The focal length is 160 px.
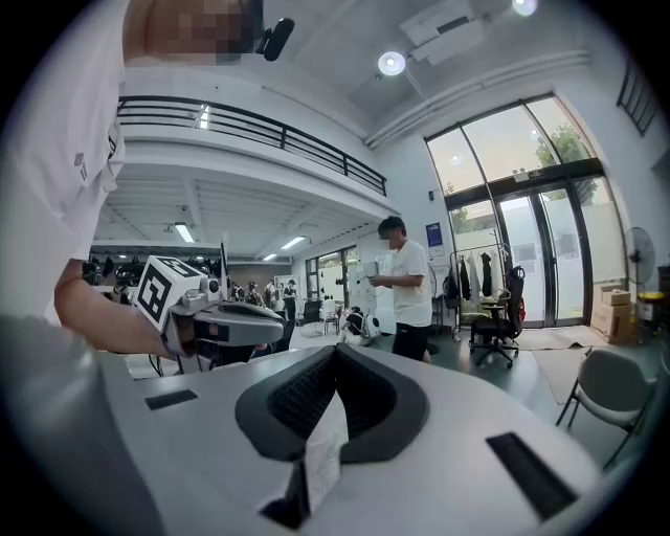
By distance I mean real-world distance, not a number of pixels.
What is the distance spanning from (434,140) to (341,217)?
9.909 feet

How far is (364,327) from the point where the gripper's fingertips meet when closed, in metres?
2.84

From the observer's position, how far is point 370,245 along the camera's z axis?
13.261ft

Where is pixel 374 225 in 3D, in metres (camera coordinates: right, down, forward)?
(0.995, -1.040, 3.914)

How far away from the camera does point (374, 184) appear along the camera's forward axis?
3344 millimetres

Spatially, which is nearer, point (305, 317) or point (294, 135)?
point (294, 135)

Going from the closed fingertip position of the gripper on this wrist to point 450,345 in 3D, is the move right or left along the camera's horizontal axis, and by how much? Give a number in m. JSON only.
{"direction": "right", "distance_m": 1.813}

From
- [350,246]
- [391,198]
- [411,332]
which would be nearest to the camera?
[411,332]

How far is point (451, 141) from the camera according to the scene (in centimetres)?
254.4

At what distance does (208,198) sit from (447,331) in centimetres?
488.1

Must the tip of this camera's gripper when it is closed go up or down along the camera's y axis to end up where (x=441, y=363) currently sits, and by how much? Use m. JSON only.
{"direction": "down", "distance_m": 1.190}

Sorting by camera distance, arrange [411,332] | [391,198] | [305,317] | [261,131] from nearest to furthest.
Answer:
[411,332] → [261,131] → [391,198] → [305,317]

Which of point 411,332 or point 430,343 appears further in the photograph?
point 430,343

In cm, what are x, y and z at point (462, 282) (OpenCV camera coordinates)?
(220.7, 27.6, 232.1)

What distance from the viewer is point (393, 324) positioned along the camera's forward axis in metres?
2.96

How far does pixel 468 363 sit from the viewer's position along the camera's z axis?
1.44 meters

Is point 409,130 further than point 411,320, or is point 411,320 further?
point 409,130

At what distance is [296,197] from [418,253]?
5.821 feet

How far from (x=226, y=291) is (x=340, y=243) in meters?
3.75

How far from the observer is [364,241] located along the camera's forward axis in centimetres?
417.1

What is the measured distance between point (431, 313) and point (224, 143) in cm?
266.5

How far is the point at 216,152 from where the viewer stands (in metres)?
1.30

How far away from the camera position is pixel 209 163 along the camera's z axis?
4.156 feet

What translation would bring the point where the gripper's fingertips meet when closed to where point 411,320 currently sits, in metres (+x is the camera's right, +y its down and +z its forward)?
(0.602, 0.372, 1.020)

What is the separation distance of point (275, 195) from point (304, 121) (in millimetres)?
1735

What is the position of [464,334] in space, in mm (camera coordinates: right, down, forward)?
(2343, 1241, 2279)

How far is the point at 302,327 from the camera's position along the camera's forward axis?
4657mm
